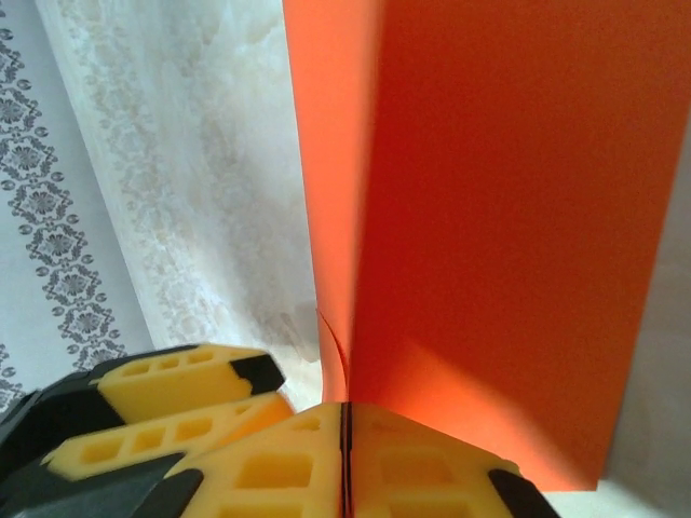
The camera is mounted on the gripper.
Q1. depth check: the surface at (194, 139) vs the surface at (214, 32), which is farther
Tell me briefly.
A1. the surface at (194, 139)

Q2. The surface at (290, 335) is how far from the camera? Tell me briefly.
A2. 180 millimetres or so.

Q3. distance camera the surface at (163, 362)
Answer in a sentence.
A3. It's 166 millimetres away.

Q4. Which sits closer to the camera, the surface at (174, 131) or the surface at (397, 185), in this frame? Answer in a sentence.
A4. It's the surface at (397, 185).

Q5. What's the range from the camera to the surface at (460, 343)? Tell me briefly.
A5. Roughly 92 millimetres.

